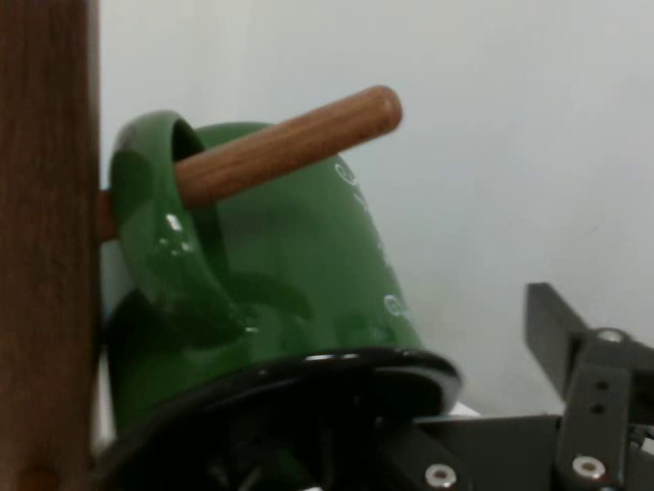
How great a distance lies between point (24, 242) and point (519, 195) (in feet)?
2.252

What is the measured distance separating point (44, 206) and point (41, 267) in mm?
13

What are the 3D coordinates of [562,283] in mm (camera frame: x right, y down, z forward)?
(293, 49, 778)

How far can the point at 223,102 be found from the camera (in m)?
0.802

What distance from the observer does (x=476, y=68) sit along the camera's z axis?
2.171 ft

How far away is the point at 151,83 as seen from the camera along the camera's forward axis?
0.686 m

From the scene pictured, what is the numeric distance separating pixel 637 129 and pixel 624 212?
3.95 inches

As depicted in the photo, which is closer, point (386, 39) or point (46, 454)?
point (46, 454)

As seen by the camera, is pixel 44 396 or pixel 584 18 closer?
pixel 44 396

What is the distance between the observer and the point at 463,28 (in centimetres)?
64.1

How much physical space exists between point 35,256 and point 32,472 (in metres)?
0.062

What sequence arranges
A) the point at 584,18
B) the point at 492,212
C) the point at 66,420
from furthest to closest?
1. the point at 492,212
2. the point at 584,18
3. the point at 66,420

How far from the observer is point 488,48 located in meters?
0.647

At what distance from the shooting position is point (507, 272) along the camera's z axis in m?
0.803

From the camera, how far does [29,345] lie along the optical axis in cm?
12.8

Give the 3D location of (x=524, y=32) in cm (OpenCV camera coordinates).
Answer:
(19.9, -21.5, 63.0)

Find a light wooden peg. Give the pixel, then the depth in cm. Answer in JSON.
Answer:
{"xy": [286, 148], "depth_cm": 13.1}

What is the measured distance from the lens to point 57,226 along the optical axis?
116mm
